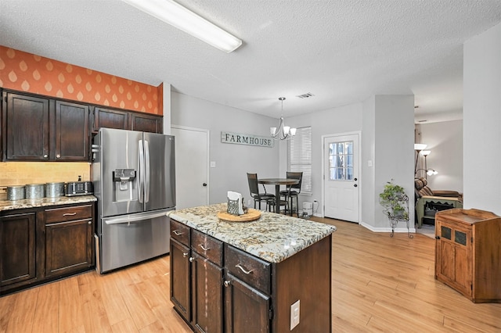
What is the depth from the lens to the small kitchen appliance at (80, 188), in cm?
289.5
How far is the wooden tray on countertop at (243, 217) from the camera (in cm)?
170.6
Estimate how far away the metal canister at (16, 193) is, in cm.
253.9
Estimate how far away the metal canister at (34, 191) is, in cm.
264.1
